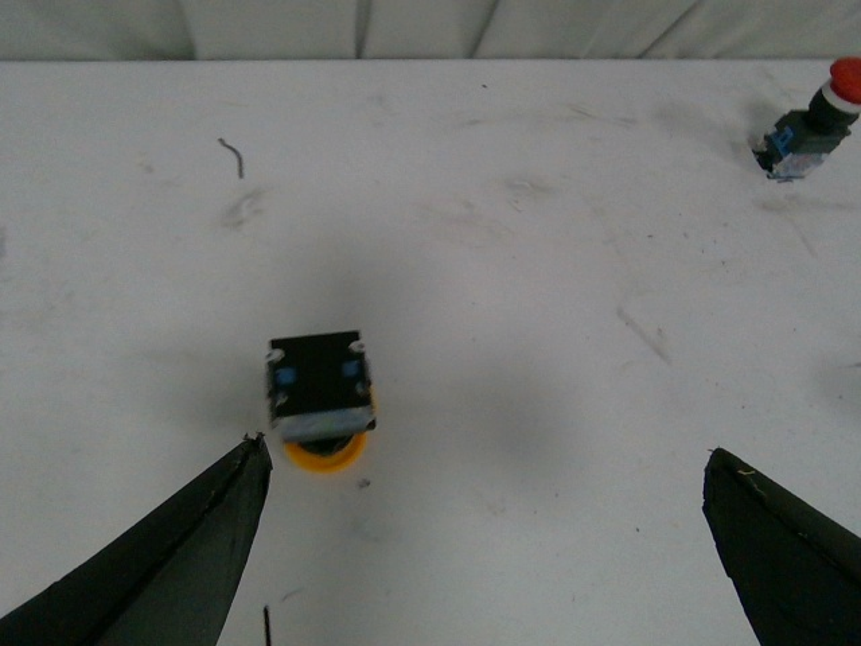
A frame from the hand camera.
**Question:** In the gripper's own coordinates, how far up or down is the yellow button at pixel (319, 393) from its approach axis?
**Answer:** Down: 4.0 cm.

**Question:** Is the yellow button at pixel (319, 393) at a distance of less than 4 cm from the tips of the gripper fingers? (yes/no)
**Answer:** No.

